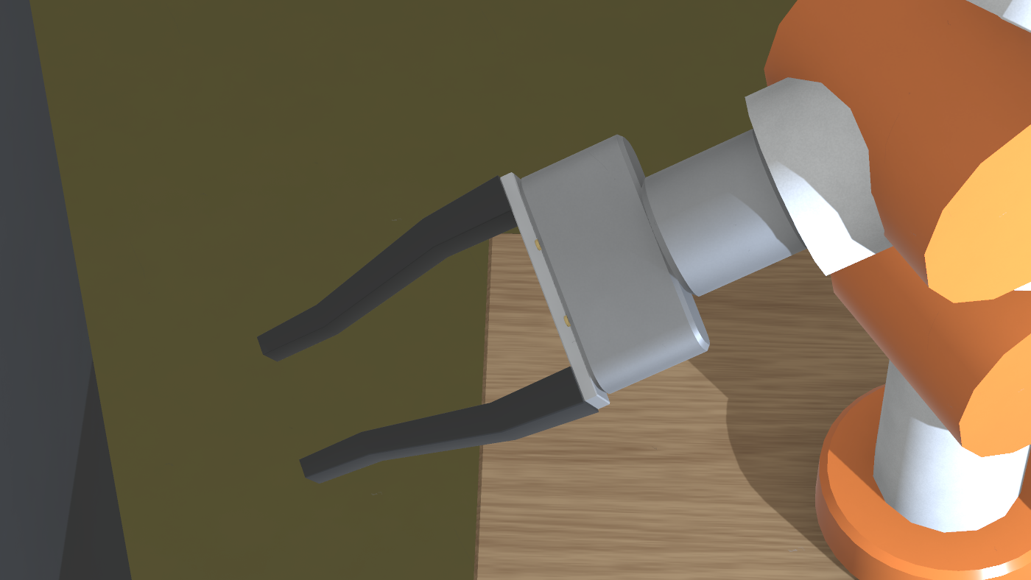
> The surface at (1029,570) is how far from the camera? (Unit: feet)
5.0 ft.
> Pick the farther one: the surface at (1018,291) or the surface at (980,179).
The surface at (1018,291).
> Judge whether the surface at (1007,504) lies more than 7 ft away from the camera. (yes/no)
No.
> What's the z-distance of the surface at (962,115) from the camera? (Unit: feet)
3.6 ft.
> Depth of the surface at (497,437) from the viewer? (Unit: feet)
3.9 ft.
> depth of the surface at (512,347)
(Unit: feet)
5.4 ft.
